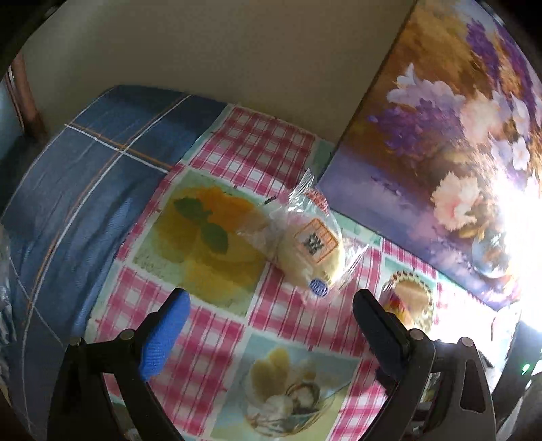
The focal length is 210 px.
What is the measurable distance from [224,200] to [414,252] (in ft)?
0.81

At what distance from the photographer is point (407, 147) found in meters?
0.15

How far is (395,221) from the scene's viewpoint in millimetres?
210

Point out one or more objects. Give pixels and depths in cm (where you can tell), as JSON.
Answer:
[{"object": "plain beige wall", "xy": [210, 51]}, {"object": "flower painting", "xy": [440, 152], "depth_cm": 13.7}, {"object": "clear-wrapped yellow bun", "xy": [309, 250]}, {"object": "table", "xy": [216, 343], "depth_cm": 15.1}]

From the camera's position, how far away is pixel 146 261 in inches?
6.38

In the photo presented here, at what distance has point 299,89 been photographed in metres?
0.23

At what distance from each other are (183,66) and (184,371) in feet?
1.28

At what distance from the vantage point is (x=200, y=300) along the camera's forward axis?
0.16 m

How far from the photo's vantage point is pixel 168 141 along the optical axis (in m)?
0.22

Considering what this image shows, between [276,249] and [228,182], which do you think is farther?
[228,182]

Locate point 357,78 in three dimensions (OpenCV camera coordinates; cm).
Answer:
(10.8, -19.0, 18.6)

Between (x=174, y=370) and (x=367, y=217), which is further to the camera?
(x=367, y=217)

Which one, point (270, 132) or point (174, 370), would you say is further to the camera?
point (270, 132)

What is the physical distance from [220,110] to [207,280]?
0.24 metres

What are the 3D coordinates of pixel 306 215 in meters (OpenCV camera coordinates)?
(0.028, -0.014, 0.158)

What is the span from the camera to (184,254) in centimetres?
17.4

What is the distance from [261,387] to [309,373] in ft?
0.15

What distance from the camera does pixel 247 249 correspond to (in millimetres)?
189
